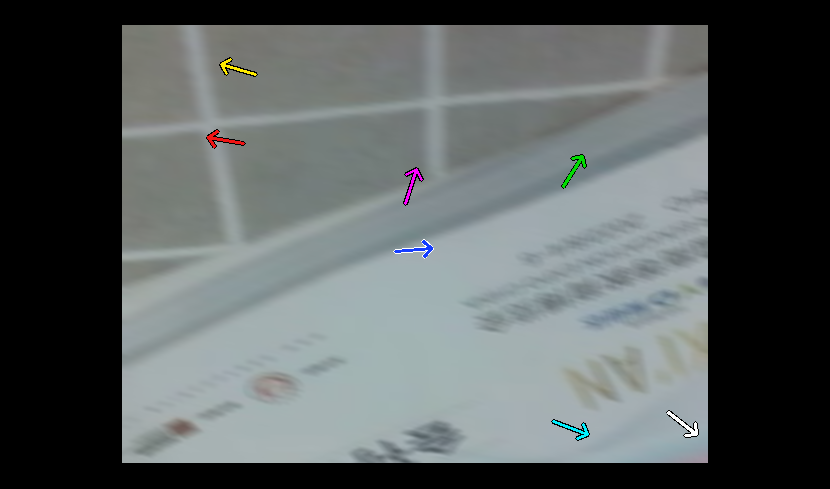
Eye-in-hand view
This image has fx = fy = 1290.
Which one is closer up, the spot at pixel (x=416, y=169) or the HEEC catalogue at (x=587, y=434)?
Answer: The spot at pixel (x=416, y=169)
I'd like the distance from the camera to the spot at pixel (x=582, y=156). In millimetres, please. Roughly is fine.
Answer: 286 mm
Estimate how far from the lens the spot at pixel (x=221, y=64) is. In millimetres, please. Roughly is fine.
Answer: 271 mm
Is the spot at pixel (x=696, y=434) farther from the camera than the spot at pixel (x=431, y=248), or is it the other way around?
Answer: The spot at pixel (x=696, y=434)
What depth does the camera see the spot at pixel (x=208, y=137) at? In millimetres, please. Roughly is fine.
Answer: 282 mm
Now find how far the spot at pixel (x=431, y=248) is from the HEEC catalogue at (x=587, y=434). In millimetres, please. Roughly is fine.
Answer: 84 mm
